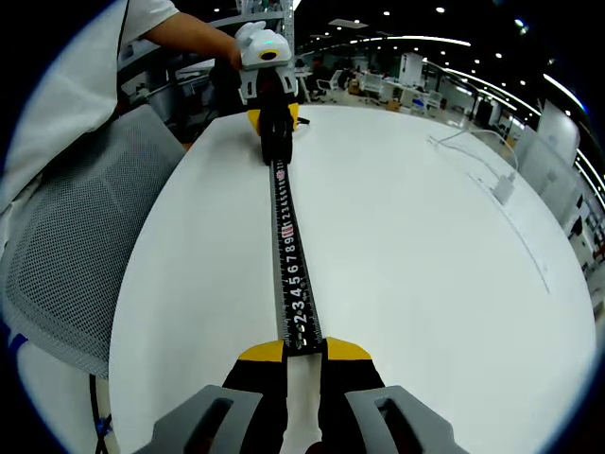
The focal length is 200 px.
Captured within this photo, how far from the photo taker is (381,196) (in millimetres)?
223

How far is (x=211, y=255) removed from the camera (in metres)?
0.170

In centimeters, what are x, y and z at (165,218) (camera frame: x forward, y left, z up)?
(20.5, 17.3, 2.7)

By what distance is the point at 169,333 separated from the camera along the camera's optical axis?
12.1 cm

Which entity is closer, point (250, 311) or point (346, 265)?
point (250, 311)

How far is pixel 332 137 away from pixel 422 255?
0.872 feet

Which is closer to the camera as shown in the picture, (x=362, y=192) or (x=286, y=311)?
(x=286, y=311)

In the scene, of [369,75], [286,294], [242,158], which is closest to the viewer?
[286,294]

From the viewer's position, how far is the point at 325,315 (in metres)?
0.138

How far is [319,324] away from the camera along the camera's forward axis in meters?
0.133

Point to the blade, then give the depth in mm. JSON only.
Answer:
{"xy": [290, 274], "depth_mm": 149}

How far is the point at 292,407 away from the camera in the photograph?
0.095 meters

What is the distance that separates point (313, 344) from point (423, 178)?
275 mm

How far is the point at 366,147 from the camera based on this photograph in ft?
1.017

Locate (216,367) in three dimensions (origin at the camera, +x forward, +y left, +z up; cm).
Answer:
(11.0, 6.2, -9.0)

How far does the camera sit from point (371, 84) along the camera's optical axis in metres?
3.245

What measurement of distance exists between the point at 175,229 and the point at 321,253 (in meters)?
0.164

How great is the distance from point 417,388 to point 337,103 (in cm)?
403.6
